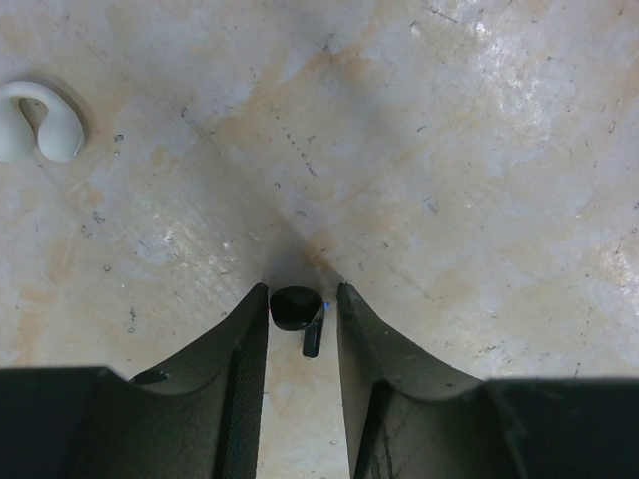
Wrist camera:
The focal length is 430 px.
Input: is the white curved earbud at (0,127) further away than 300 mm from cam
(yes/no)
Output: no
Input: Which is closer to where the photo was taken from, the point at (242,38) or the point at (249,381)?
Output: the point at (249,381)
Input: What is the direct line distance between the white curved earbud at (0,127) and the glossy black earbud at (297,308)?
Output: 104 mm
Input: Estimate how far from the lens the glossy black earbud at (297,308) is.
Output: 150 mm
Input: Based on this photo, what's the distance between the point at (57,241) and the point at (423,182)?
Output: 124 mm
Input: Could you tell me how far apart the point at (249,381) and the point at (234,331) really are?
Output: 13 mm
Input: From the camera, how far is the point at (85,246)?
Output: 144 mm
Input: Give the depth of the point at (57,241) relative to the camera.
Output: 143 mm
